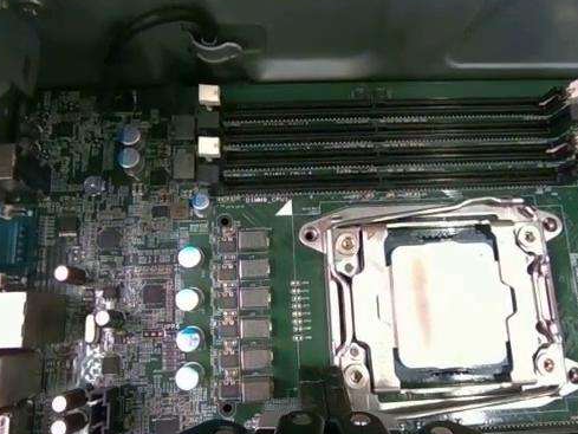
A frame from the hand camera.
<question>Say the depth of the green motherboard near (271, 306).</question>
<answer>approximately 172 millimetres</answer>
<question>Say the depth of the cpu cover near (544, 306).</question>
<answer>approximately 169 millimetres</answer>
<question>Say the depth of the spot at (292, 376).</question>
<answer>approximately 167 millimetres</answer>
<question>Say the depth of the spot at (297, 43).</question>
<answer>approximately 171 millimetres</answer>
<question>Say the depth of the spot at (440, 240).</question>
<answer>approximately 172 millimetres</answer>
